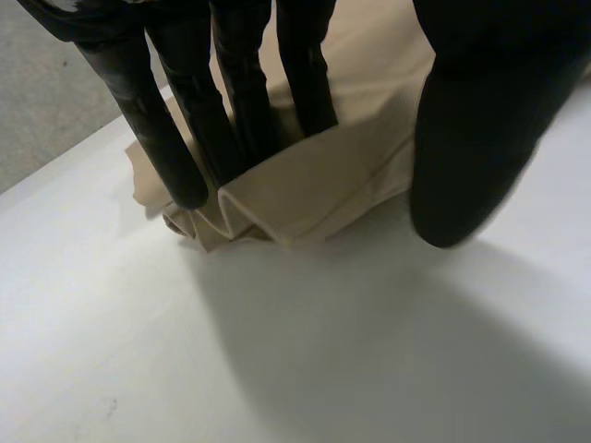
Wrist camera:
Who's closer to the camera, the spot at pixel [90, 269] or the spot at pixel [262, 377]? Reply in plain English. the spot at pixel [262, 377]
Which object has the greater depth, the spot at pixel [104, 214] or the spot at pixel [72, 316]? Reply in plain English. I think the spot at pixel [104, 214].
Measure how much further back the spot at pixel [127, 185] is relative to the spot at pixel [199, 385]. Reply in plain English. 177 mm.
